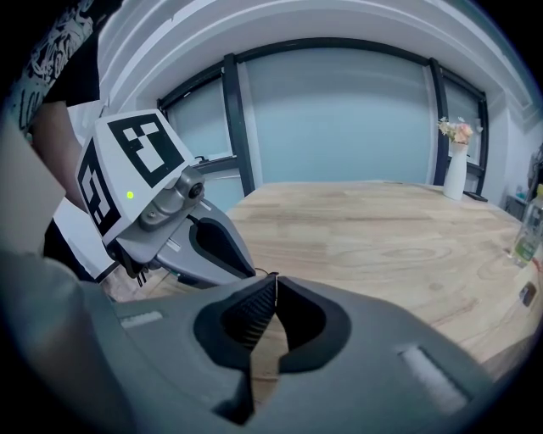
Judging from the image, how far is the spot at pixel (x=174, y=150) from the spot at pixel (x=381, y=203) (centimeters)? A rough figure will do. Answer: 49 cm.
Where along the depth axis is the spot at pixel (x=325, y=210), counting from the camera (centimeters)? A rough figure will do. Answer: 33 cm.
Tell me the distance from the viewpoint to the spot at pixel (x=248, y=227). (Unit: centimeters) A rough figure will do. Answer: 30 cm.
